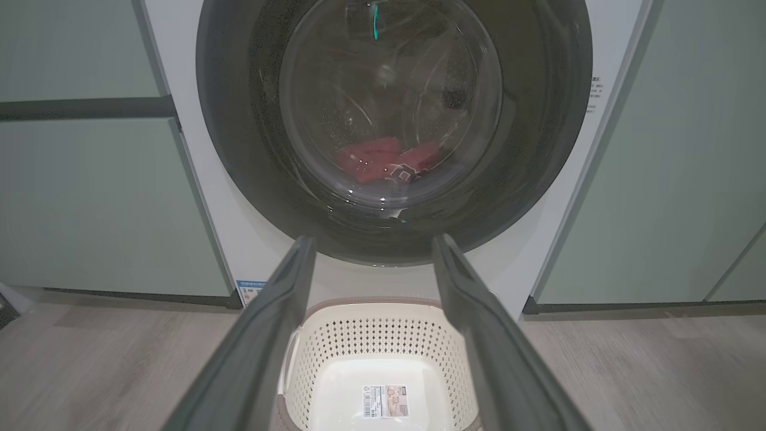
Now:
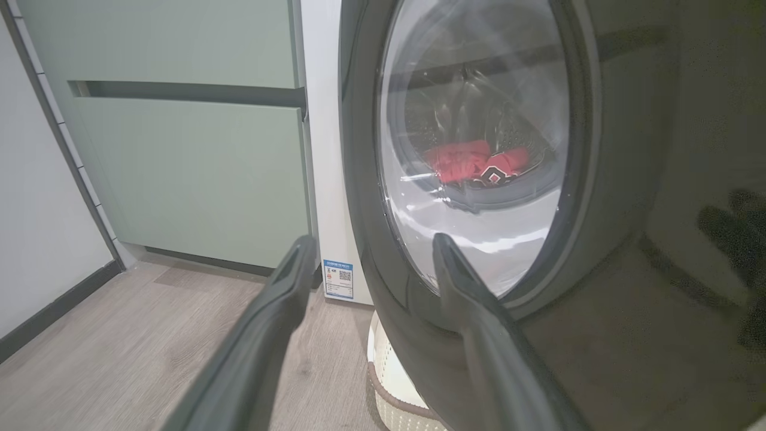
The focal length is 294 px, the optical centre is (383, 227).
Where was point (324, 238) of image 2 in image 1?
[231, 257]
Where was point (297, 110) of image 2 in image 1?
[168, 120]
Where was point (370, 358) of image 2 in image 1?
[280, 391]
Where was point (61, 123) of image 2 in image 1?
out of view
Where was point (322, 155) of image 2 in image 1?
[207, 169]
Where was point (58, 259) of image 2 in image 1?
out of view
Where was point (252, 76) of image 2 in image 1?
[107, 86]
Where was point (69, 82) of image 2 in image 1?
out of view
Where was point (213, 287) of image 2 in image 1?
[123, 323]
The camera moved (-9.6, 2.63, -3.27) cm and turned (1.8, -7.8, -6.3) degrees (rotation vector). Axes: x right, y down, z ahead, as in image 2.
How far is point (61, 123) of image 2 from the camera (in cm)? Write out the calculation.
In image 1: out of view, so can't triangulate
Depth by eye ≈ 62.6 cm
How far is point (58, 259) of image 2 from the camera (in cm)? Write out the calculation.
In image 1: out of view, so can't triangulate
Depth by eye ≈ 68.7 cm
